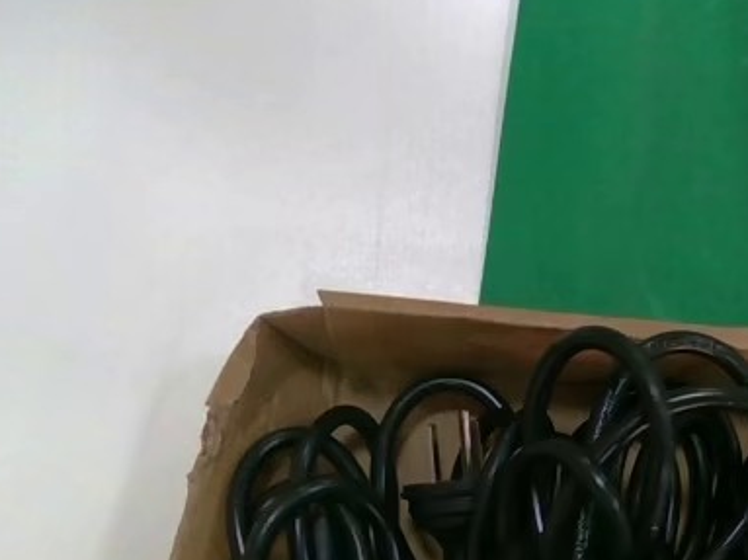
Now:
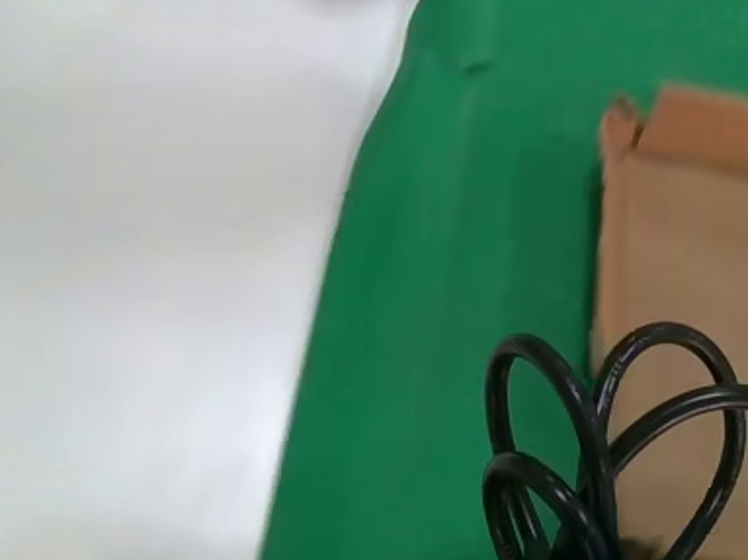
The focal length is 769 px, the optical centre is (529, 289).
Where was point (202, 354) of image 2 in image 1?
[395, 67]
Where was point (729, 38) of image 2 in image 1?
out of view
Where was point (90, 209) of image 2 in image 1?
out of view
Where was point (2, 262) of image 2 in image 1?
out of view
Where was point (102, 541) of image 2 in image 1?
[310, 251]
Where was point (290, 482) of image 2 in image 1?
[509, 192]
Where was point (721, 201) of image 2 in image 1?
out of view
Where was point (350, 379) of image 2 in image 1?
[564, 87]
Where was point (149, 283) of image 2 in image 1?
out of view
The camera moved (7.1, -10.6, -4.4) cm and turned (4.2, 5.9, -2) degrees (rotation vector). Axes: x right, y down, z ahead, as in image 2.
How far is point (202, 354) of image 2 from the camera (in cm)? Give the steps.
In image 1: (395, 67)
Lens distortion: small
Without the rotation = (395, 67) rotated by (-4.2, -5.9, 2) degrees = (322, 117)
Parallax in y = 117 - 354 = -237 px
Pixels from centre = 117 - 289 = -172 px
Depth = (focal length * move down - pixels from centre * move ahead) / parallax = (769 * (-10.6) - (-172) * (-4.4)) / (-237) = (-8151.4 - 756.8) / (-237) = -8908.2 / (-237) = 37.6 cm
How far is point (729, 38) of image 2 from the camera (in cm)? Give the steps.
In image 1: out of view, so can't triangulate
Depth: about 53.1 cm
